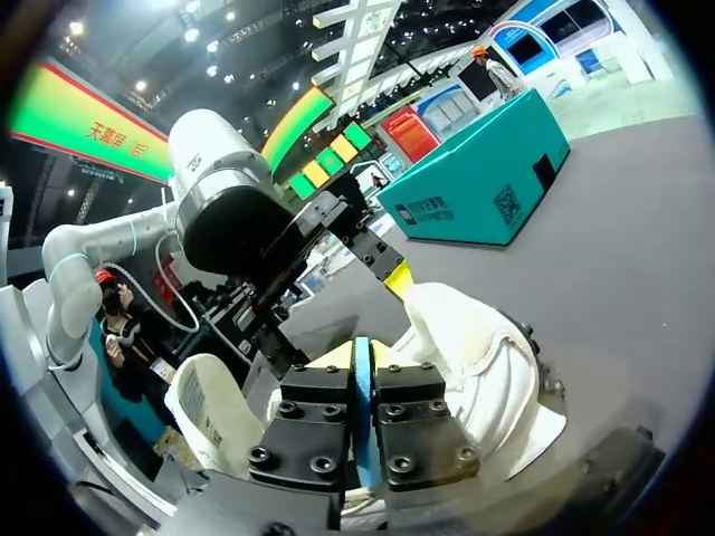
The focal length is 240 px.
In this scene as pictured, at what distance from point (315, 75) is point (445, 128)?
14.349 feet

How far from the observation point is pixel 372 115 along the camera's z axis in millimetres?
7192

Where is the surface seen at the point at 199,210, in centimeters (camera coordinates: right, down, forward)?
(-9.0, -2.6, 10.7)

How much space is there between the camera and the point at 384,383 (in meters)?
0.075

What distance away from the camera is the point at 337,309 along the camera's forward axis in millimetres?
556

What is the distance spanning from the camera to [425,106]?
251.87 inches

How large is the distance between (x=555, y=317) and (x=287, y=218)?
0.739 feet

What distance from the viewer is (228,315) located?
1.885m

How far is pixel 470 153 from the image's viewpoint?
24.3 centimetres

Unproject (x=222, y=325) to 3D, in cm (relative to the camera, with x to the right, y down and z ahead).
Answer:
(-121.8, 59.8, 174.9)

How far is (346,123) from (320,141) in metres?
1.121

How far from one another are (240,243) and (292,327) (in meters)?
0.637

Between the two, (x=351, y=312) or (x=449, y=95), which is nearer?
(x=351, y=312)

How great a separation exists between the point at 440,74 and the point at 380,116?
304.5 cm

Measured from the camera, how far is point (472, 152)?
24.3 centimetres

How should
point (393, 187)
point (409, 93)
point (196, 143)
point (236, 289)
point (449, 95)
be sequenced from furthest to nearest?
1. point (409, 93)
2. point (449, 95)
3. point (236, 289)
4. point (393, 187)
5. point (196, 143)

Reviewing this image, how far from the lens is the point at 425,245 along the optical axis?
1.622ft

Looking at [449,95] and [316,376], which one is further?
[449,95]

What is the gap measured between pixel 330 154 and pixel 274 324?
767.1 cm

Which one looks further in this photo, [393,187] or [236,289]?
[236,289]

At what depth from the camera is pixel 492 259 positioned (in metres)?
0.274

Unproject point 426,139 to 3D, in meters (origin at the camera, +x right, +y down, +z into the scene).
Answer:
(2.020, -3.754, 6.703)

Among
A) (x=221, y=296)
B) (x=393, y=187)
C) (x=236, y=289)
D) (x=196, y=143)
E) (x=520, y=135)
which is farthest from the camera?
(x=236, y=289)
